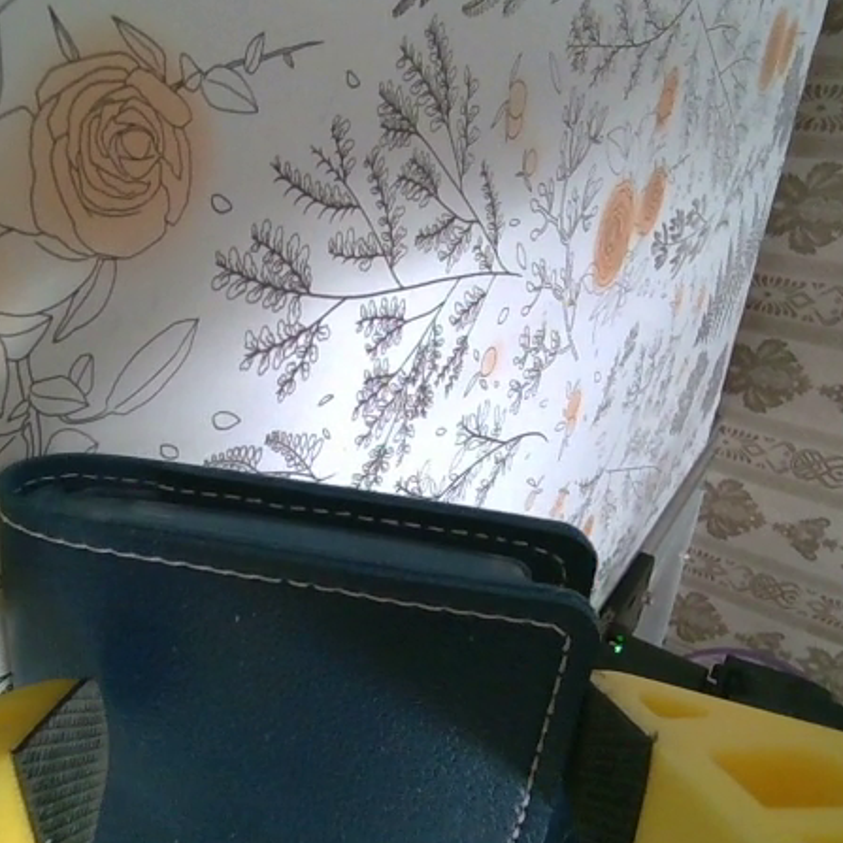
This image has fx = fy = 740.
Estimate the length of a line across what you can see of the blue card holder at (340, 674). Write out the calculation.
True size ≈ 7.5 cm
Opposite edges: (14, 673), (589, 673)
Apparent size = 589 - 14 = 575 px
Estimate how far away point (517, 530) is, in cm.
9.0
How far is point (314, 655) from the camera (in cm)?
8.6
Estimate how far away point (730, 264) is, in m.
0.47
